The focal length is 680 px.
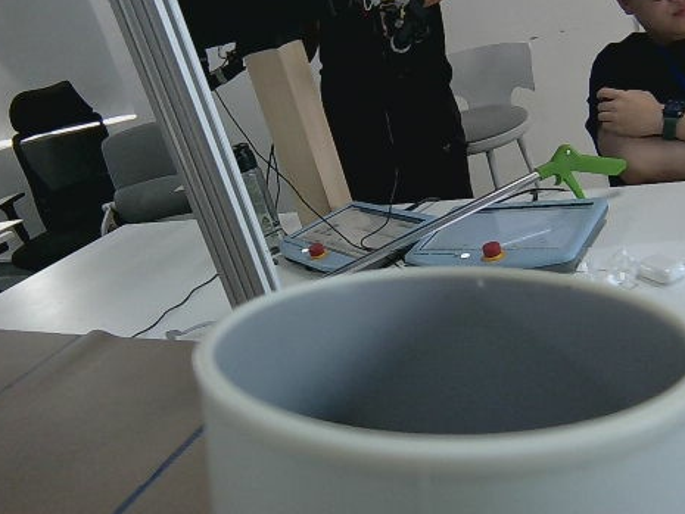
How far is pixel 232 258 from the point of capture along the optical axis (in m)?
0.749

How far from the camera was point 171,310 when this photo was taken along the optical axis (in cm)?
133.7

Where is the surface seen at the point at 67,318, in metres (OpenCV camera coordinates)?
(-0.569, 0.127, 1.455)

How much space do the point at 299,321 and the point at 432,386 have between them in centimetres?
3.8

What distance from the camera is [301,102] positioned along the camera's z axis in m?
1.425

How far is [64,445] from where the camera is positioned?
77.7cm

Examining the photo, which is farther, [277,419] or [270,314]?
[270,314]

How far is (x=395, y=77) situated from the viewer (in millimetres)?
1661

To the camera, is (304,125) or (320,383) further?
(304,125)

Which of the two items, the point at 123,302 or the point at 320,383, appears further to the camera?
the point at 123,302

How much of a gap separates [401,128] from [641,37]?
0.598 m

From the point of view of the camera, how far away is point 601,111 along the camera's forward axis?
52.39 inches

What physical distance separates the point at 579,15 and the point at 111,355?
197.9cm

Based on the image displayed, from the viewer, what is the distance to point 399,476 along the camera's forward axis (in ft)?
0.293

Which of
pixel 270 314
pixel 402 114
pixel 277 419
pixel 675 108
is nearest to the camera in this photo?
pixel 277 419

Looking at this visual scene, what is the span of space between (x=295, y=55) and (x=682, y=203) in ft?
2.649

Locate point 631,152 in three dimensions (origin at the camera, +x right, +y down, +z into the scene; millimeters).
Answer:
(572, -207, 1312)

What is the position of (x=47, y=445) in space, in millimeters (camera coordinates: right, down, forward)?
(-327, 209, 788)

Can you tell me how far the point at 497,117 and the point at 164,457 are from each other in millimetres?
1670

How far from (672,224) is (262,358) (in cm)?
104.5

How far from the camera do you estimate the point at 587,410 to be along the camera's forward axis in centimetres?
14.7

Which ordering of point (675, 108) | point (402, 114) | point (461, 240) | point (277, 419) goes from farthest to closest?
1. point (402, 114)
2. point (675, 108)
3. point (461, 240)
4. point (277, 419)

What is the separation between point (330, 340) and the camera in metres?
0.153
